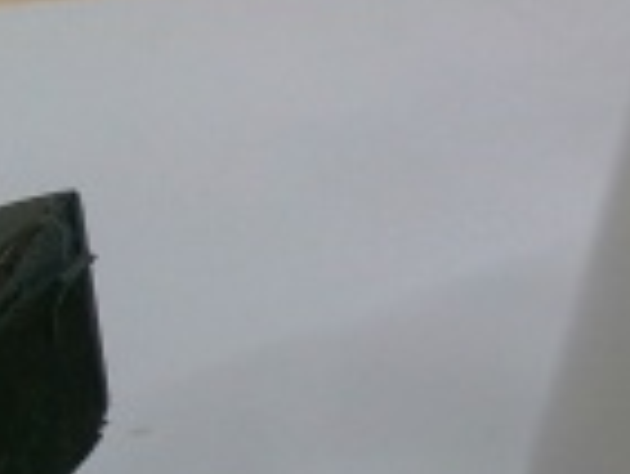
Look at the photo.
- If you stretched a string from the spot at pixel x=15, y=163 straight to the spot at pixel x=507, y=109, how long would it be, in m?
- 0.181 metres
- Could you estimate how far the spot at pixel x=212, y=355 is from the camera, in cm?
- 25.5 centimetres
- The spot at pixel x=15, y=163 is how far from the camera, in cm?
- 32.4 centimetres
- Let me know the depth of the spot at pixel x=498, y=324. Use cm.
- 27.1 centimetres
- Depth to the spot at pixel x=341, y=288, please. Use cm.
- 28.1 centimetres
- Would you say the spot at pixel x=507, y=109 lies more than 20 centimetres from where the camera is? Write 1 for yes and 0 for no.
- 1
